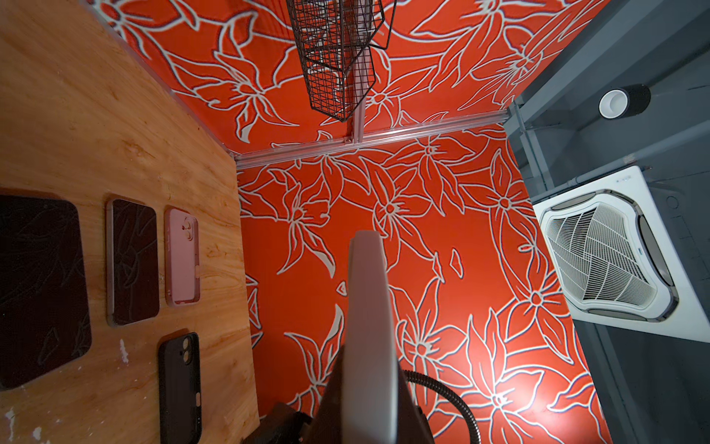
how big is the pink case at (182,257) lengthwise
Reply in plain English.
15.1 cm, roughly.
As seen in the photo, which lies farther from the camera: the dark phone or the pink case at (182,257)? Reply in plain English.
The pink case is the more distant one.
